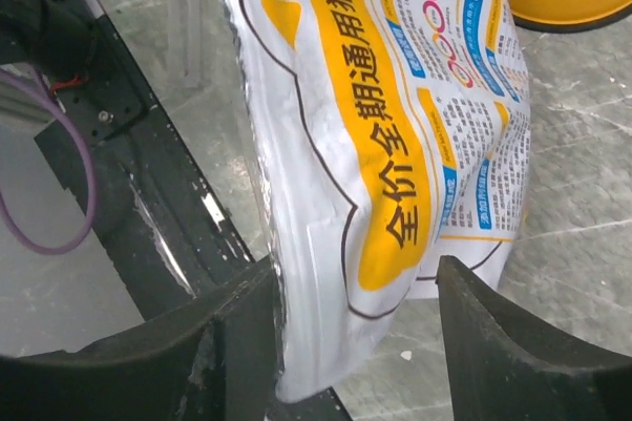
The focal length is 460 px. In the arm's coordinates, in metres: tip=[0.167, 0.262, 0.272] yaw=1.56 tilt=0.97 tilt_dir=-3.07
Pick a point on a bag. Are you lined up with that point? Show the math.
Bag: pixel (384, 65)
Going straight down, the gripper lands at: (361, 262)
Offset right in the image ≈ 0.006 m
Offset up in the image ≈ 0.075 m
Image right, in the arm's axes = (cos(yaw), sin(yaw)) = (cos(1.56), sin(1.56)) = (0.011, 1.000)
Image up, in the arm's axes = (-sin(yaw), cos(yaw)) = (-1.000, 0.011)
Move = offset right × image right + offset up × image up = 0.006 × (0.011, 1.000) + 0.075 × (-1.000, 0.011) = (-0.075, 0.007) m
Target = tip + move = (0.167, 0.262) + (-0.075, 0.007) = (0.092, 0.269) m
Length of the move = √((-0.075)² + 0.007²) = 0.075 m
Lined up (within 0.02 m)? 0.075 ≥ 0.02, so no
